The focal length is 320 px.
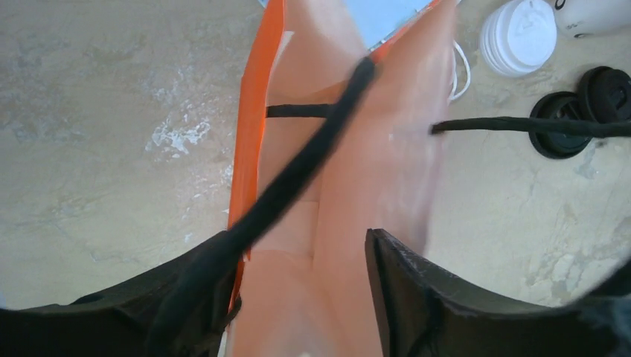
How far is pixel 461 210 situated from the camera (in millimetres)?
420

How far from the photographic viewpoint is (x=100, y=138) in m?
0.366

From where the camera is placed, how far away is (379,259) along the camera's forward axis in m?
0.136

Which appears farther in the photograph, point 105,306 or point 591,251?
point 591,251

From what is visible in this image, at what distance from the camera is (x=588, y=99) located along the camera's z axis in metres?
0.395

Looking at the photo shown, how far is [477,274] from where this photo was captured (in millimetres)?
430

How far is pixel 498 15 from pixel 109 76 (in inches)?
18.23

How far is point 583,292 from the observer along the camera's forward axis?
17.72 inches

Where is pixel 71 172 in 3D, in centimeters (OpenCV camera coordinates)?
(-28.8, -1.0, 36.6)

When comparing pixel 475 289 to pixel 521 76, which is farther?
pixel 521 76

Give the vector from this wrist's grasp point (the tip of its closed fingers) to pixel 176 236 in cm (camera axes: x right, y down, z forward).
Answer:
(-16.6, 4.1, 23.6)

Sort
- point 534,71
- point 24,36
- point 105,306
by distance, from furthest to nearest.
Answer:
point 534,71 > point 24,36 > point 105,306

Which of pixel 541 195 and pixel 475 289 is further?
pixel 541 195

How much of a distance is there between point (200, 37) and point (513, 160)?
1.387 ft

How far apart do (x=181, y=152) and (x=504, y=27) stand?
40.9 centimetres

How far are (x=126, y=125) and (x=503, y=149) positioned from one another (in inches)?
18.53

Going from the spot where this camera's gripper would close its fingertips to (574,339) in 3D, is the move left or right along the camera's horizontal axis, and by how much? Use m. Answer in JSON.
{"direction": "right", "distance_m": 0.039}

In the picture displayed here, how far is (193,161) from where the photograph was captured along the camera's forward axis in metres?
0.379

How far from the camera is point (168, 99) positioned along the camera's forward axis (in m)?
0.371

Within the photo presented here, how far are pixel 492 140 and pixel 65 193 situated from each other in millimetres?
527

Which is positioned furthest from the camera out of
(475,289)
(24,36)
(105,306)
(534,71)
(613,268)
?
(613,268)

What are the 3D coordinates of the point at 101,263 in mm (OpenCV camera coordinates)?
(-261, 98, 378)

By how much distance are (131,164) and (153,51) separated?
0.133 m

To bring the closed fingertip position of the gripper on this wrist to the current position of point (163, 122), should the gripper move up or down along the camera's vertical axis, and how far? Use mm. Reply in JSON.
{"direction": "up", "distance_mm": 94}

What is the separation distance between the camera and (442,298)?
7.4 centimetres

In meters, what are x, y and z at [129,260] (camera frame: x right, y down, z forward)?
(-0.230, 0.095, 0.381)

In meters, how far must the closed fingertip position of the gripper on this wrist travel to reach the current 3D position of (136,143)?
0.312
